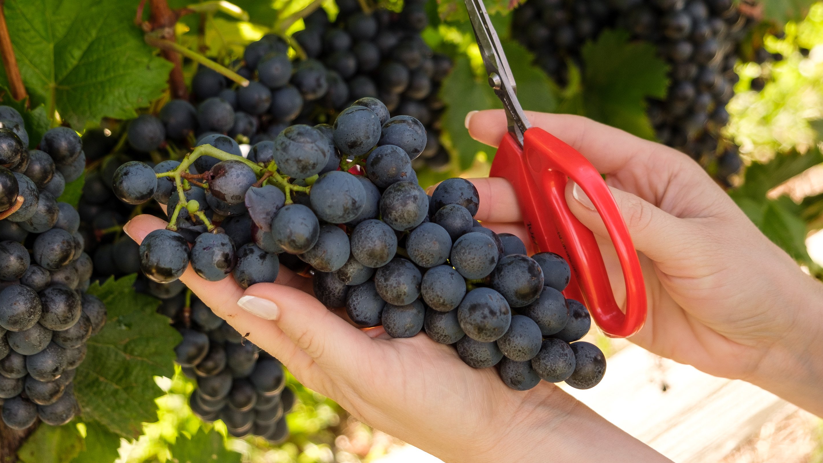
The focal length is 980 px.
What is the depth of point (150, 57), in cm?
41.6
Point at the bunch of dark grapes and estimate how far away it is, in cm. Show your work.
Location: (360, 250)
Edge pixels: (115, 181), (588, 316)
Apparent size = √((588 − 115)² + (316 − 181)²) = 492 px
Actual size ≈ 17.2 cm
Depth = focal length × actual size / apparent size = 980 × 17.2 / 492 = 34.3 cm
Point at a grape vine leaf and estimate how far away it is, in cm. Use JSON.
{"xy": [68, 45], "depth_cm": 41.6}
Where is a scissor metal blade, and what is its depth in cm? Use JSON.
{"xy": [493, 56], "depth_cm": 39.8}
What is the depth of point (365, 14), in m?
0.499
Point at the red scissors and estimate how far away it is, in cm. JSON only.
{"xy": [549, 184], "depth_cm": 39.3}
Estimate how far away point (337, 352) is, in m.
0.341
